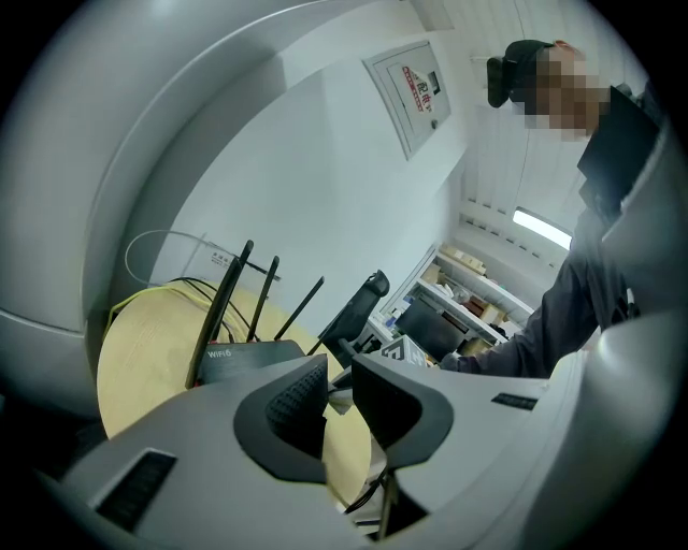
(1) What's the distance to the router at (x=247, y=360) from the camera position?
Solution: From where the picture was taken, the router at (x=247, y=360) is about 23.8 centimetres away.
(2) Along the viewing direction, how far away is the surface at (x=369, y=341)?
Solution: The distance between the lens and the surface at (x=369, y=341) is 153.1 centimetres.
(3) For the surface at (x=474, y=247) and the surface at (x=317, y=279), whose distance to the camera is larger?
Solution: Comparing the surface at (x=474, y=247) with the surface at (x=317, y=279), the object at greater depth is the surface at (x=474, y=247).
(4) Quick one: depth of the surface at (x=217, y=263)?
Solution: Along the camera's viewing axis, the surface at (x=217, y=263) is 43.5 centimetres out.
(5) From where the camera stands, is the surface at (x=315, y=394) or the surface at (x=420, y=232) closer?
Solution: Of the surface at (x=315, y=394) and the surface at (x=420, y=232), the shallower in depth is the surface at (x=315, y=394).
